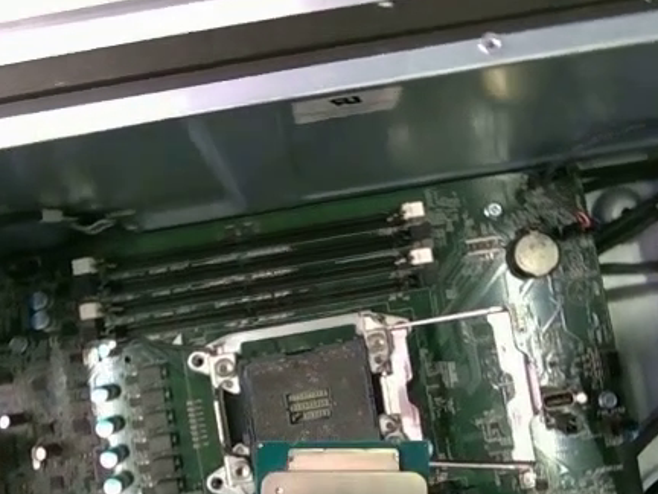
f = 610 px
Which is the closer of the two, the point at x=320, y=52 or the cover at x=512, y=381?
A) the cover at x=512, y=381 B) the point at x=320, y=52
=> B
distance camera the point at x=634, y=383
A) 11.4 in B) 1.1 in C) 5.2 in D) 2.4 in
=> A
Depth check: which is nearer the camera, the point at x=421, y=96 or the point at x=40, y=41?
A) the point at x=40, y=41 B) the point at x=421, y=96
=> B
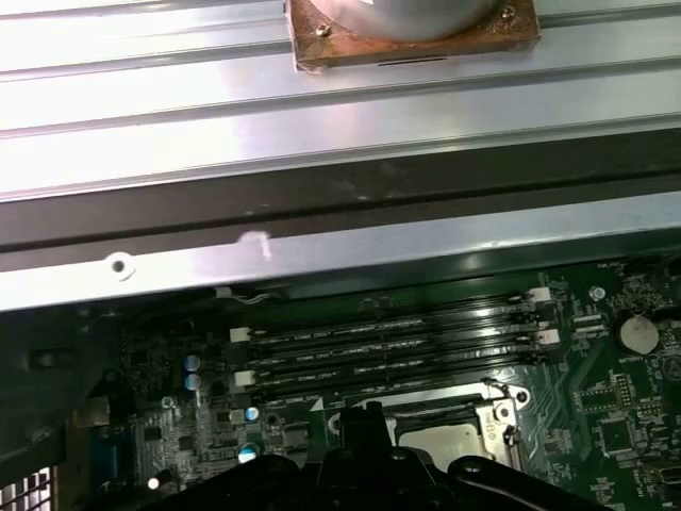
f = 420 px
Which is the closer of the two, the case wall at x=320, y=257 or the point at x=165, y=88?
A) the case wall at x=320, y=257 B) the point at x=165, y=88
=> A
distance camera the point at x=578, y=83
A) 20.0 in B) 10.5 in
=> B
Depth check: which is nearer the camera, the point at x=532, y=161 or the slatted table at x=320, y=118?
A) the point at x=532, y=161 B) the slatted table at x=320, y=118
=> A
